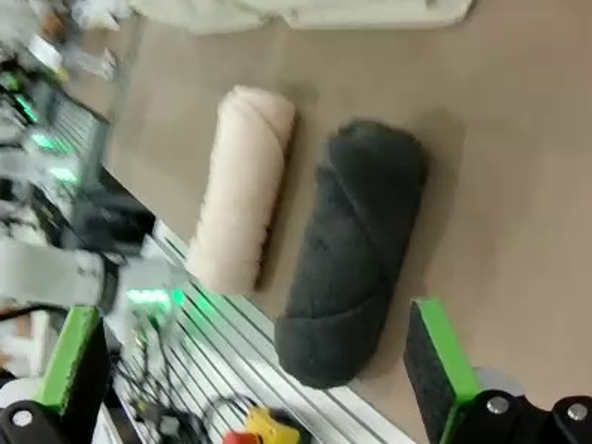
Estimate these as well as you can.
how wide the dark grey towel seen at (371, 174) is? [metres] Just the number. 0.077
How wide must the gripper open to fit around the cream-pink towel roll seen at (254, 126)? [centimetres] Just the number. 7.1
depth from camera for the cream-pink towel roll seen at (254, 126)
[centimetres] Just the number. 54.4
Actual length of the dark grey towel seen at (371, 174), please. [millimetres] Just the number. 203
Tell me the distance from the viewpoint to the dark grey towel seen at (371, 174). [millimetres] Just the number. 374
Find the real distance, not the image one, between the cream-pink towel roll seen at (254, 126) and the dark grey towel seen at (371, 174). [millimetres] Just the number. 196
